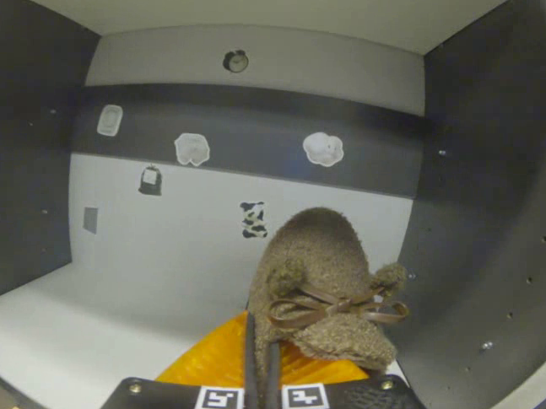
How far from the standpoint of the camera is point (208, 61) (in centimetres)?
28.9

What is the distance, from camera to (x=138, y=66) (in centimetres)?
28.9

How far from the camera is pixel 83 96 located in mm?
295

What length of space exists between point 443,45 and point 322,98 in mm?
179

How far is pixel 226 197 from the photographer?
0.317m

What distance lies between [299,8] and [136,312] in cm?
46.4

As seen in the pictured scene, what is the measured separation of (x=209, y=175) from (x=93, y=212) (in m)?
0.191

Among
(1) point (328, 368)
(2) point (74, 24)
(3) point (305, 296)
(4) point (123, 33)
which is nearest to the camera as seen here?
(1) point (328, 368)

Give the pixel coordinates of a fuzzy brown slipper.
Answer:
(319, 287)

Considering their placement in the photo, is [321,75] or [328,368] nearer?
[328,368]

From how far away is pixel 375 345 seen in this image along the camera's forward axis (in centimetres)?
9.5

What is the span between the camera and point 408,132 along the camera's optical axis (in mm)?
294

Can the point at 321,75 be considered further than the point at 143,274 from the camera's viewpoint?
No

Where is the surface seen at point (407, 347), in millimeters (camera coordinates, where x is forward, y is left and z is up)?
(239, -154, -183)

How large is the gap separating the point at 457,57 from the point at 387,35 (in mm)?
98

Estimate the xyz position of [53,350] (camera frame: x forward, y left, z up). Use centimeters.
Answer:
(16.8, 22.0, -17.3)

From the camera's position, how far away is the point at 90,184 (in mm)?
320

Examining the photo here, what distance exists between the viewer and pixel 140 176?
1.039 feet
